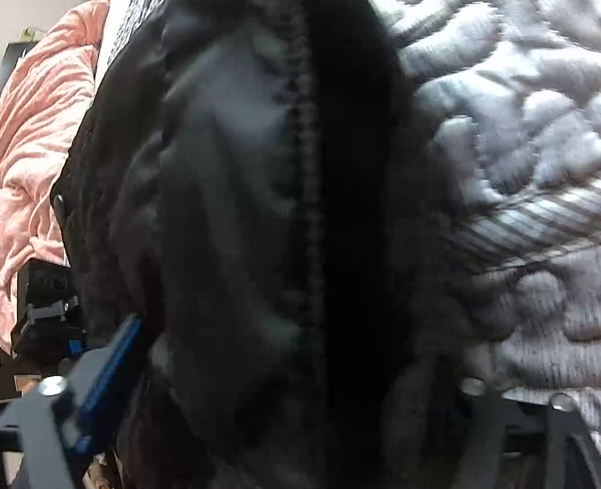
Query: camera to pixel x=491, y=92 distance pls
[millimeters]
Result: It's roughly 80 mm from the lens.
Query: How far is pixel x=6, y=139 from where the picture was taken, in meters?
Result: Roughly 0.880 m from the viewpoint.
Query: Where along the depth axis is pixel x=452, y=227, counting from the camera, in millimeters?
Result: Somewhere near 95 mm.
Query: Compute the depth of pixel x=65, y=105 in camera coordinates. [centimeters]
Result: I'd estimate 90.9 cm.
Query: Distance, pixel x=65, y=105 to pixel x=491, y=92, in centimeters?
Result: The distance is about 124.4 cm.
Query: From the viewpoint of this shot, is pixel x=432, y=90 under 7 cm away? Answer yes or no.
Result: no
